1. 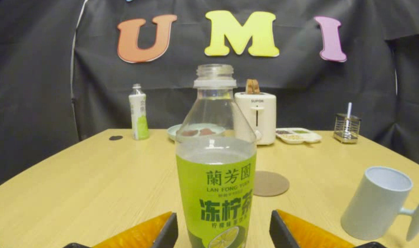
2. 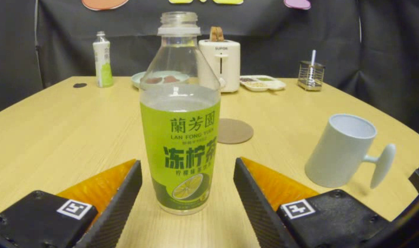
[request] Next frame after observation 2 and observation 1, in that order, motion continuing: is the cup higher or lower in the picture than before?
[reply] lower
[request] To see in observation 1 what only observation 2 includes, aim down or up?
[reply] down
